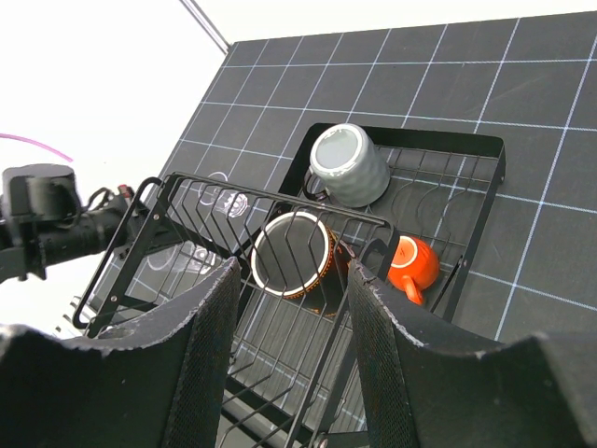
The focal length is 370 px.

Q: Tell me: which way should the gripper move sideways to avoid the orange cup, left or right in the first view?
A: Left
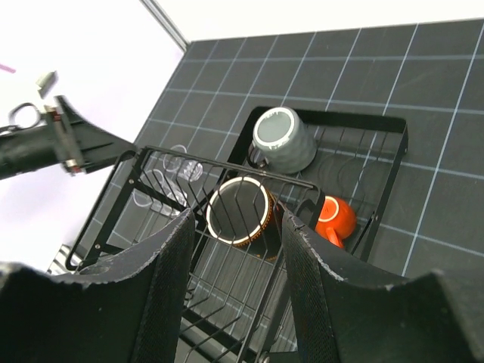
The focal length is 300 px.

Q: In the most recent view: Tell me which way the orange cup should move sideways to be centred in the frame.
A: Left
